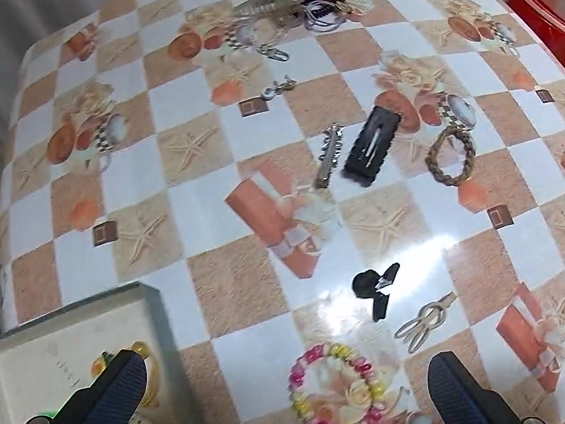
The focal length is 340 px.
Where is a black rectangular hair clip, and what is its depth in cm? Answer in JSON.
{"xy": [373, 144], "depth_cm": 27.6}
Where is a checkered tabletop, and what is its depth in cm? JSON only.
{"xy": [394, 232], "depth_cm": 26.3}
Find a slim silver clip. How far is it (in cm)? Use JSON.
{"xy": [329, 155], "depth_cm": 28.1}
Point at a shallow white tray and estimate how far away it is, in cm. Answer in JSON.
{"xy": [7, 365], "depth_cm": 23.6}
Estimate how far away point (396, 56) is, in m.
0.313
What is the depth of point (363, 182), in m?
0.274
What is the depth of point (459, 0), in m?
0.343
